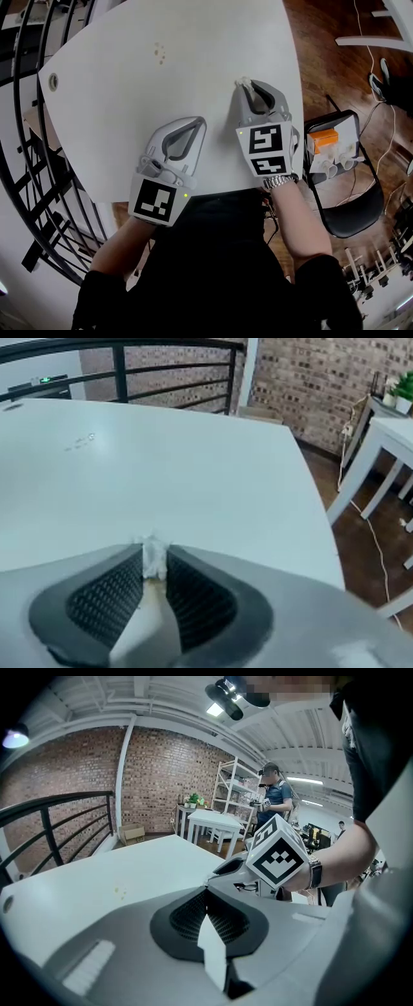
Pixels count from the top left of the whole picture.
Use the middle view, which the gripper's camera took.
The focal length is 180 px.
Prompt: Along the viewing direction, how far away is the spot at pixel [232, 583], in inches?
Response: 3.1 inches

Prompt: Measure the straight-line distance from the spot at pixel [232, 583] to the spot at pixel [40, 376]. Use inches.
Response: 244.4 inches

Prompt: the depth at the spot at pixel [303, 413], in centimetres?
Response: 176.3 centimetres

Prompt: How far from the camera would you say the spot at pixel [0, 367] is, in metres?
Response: 1.825 metres

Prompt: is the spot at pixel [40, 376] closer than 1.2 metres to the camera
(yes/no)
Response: no

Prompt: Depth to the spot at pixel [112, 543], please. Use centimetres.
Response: 12.4 centimetres

